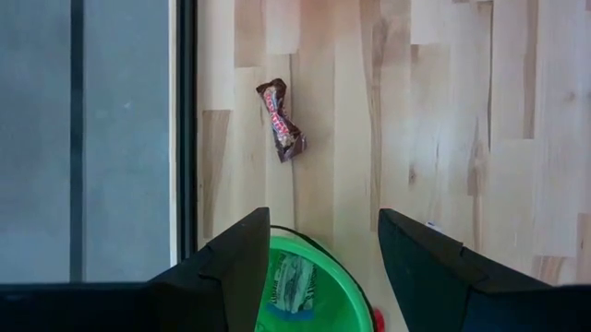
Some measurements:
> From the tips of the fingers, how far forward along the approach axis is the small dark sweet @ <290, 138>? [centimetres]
24.8 cm
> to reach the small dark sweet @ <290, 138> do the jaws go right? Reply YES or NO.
NO
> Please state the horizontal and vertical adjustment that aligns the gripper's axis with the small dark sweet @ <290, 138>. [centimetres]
2.0 cm to the left, 3.2 cm down
